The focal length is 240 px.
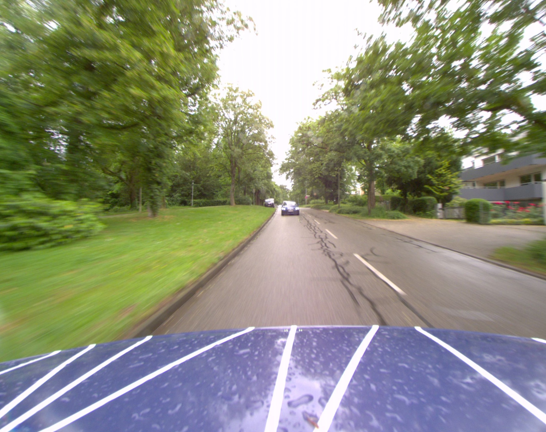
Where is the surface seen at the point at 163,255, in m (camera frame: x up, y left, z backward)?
(-1.10, 3.04, -7.15)

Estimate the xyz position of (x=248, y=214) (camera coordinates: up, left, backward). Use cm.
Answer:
(19, 214, -2301)

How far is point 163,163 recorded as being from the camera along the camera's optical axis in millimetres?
15410

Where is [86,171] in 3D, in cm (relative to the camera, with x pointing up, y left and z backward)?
(177, 728, -1016)

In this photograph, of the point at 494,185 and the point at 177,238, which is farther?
the point at 494,185

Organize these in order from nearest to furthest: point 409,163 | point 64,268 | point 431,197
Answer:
point 64,268 < point 409,163 < point 431,197

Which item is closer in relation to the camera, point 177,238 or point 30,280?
point 30,280

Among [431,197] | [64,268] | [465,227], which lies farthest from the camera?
[431,197]

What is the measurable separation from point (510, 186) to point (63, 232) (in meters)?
32.7

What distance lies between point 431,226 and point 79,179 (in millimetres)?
18188

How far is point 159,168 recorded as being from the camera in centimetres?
1533

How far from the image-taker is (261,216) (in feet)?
70.0

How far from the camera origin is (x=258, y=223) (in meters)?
15.7

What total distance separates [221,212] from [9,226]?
16212mm

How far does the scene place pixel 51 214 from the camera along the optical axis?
24.9ft

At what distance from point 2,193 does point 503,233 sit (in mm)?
18648

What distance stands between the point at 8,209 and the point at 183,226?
6821 millimetres

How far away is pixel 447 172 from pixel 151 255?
74.7 ft

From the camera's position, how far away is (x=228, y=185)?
5228 centimetres

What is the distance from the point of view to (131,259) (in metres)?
6.70

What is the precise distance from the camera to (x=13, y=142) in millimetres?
9130

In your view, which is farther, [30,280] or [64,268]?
[64,268]

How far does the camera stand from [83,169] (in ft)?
33.4
